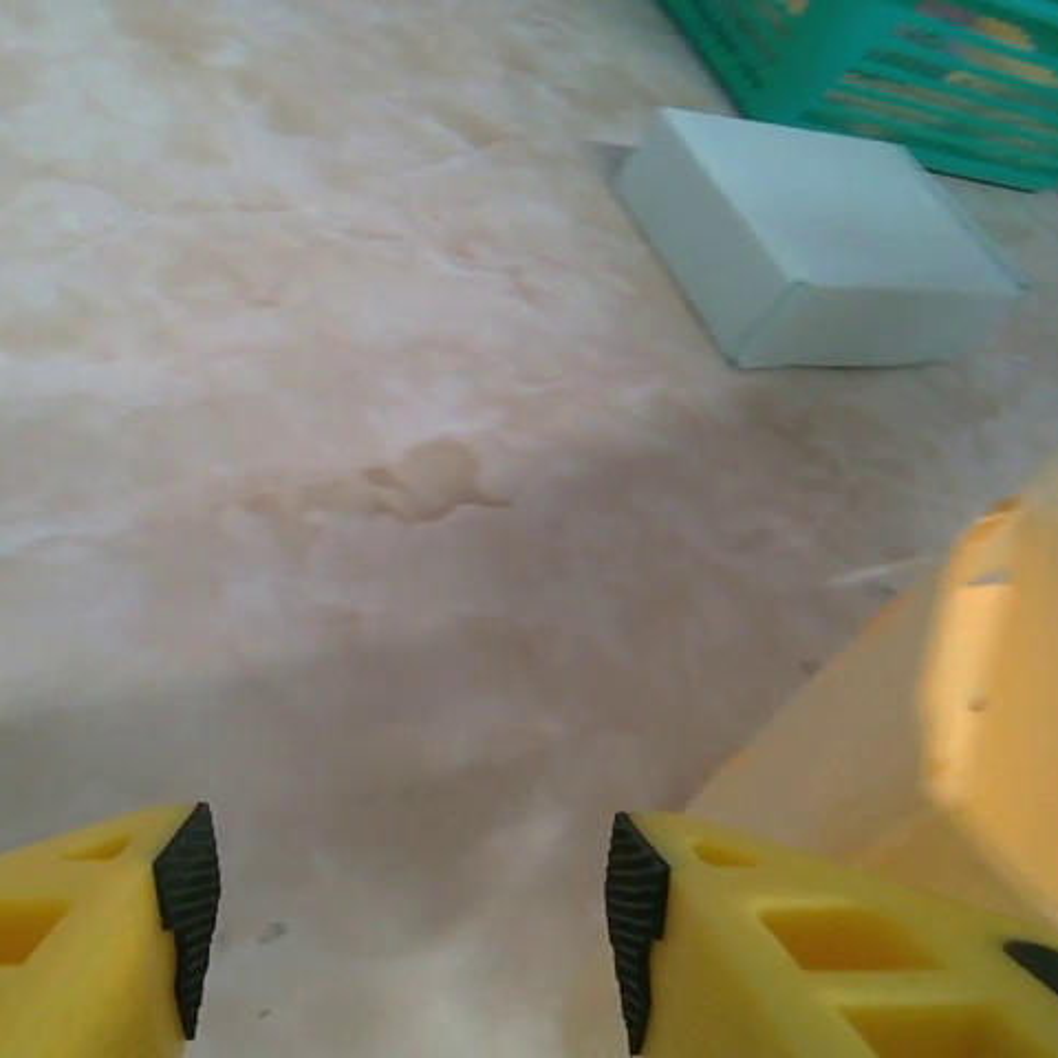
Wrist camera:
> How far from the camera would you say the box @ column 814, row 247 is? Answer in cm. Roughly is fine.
About 32 centimetres
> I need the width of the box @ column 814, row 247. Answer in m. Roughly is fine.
About 0.17 metres
